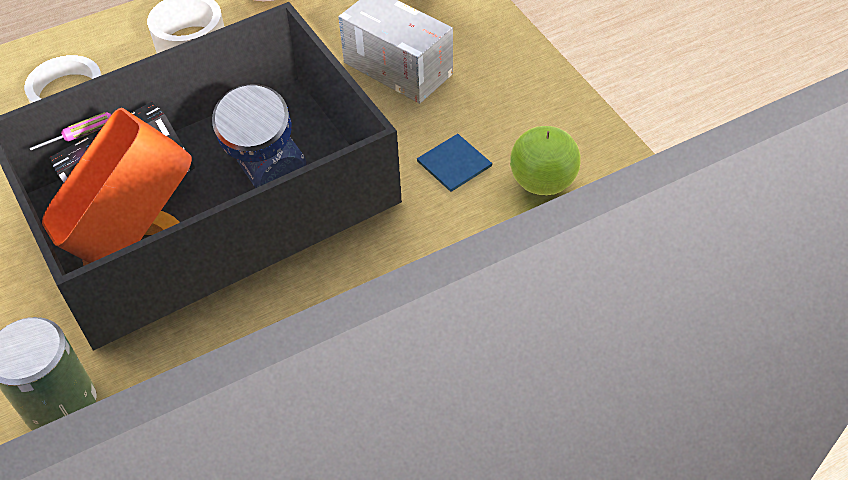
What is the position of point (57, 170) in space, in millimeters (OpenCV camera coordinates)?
(-401, -76, 1076)

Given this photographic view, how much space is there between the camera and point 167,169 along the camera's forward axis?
1008 mm

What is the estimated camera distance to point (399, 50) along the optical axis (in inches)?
47.57

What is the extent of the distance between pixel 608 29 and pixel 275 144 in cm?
182.3

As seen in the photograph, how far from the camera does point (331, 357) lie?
1.502 ft

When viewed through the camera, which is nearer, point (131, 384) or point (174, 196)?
point (131, 384)

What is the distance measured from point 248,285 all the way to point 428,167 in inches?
10.22

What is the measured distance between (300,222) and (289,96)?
25.2cm

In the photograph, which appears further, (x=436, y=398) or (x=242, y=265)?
(x=242, y=265)

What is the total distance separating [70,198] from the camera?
106.9 cm

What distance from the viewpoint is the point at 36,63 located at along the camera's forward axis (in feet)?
4.339

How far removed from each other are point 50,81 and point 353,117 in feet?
1.451

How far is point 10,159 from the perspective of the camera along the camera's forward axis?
3.706 feet

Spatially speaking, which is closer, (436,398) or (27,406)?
(436,398)

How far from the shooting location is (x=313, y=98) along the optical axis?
1262mm

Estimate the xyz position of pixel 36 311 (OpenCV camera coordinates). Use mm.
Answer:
(-423, 78, 1074)

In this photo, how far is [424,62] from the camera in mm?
1212

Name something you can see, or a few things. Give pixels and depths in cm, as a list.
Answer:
- can (252, 123): 108.8 cm
